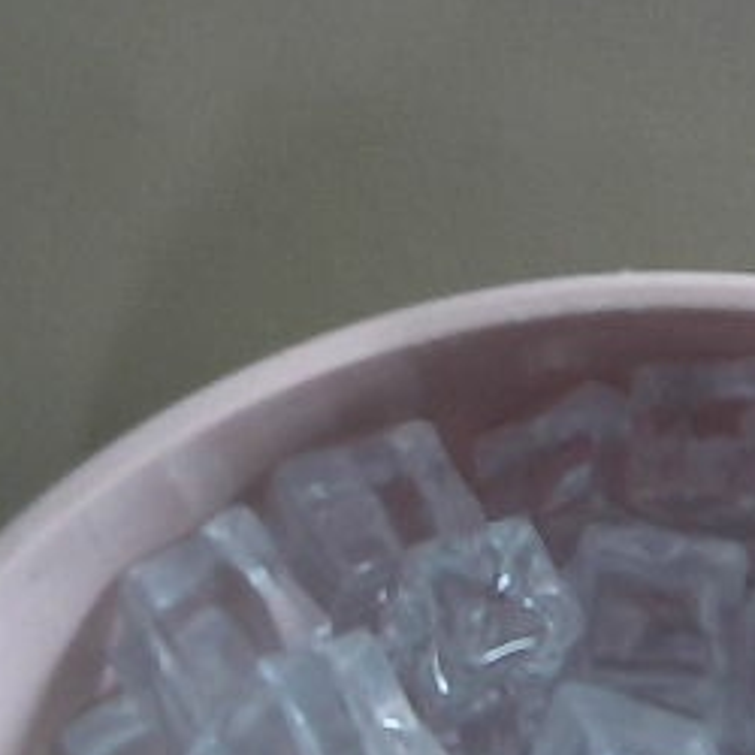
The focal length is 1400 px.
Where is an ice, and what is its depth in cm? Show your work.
Location: (662, 590)
Opposite edges: (632, 691), (666, 529)
Size in pixels = sqrt((666 - 632)^2 + (691 - 529)^2) = 166 px
Physical size: about 2.1 cm
Depth = focal length * physical size / size in pixels = 1400 * 2.1 / 166 = 17.7 cm
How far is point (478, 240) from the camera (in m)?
0.237
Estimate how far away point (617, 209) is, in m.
0.235
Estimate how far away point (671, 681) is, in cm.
18.0
